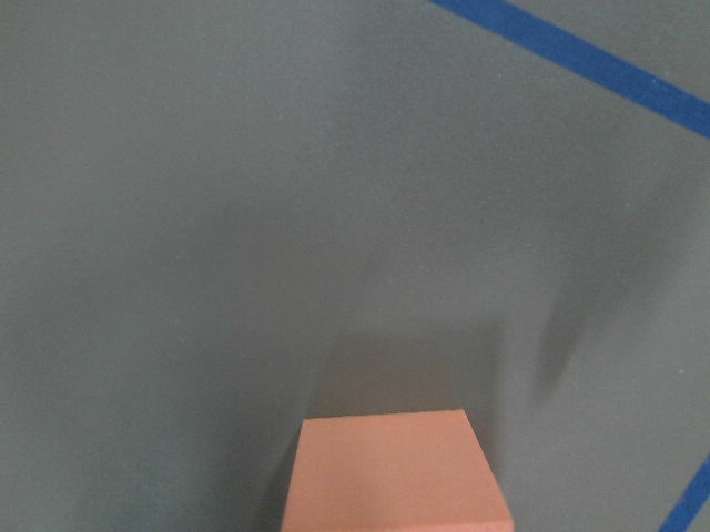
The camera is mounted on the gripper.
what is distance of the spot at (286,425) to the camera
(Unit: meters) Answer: Around 0.193 m.
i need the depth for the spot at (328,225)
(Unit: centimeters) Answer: Close to 17.9 cm.
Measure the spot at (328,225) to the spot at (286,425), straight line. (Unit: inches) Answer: approx 3.1 in
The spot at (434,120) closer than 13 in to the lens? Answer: yes
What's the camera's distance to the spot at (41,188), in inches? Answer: 6.9 in, roughly.
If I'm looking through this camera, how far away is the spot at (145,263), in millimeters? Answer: The camera is 181 mm from the spot at (145,263).
